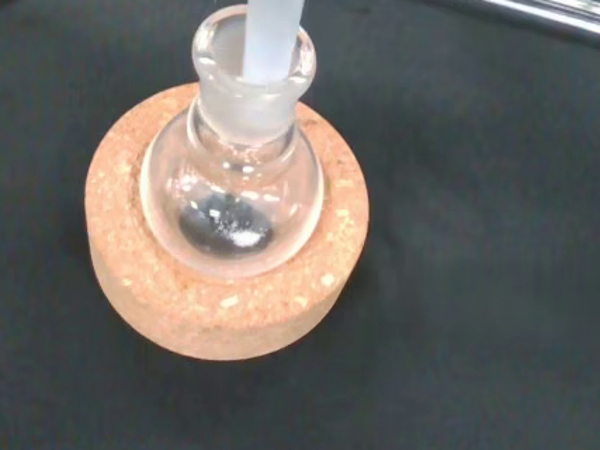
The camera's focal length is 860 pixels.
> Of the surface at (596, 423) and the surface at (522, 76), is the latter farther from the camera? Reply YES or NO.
YES.
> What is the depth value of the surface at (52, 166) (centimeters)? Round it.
27 centimeters.
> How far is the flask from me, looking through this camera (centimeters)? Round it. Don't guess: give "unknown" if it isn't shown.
22 centimeters.
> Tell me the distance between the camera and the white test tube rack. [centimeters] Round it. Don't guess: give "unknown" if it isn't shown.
unknown
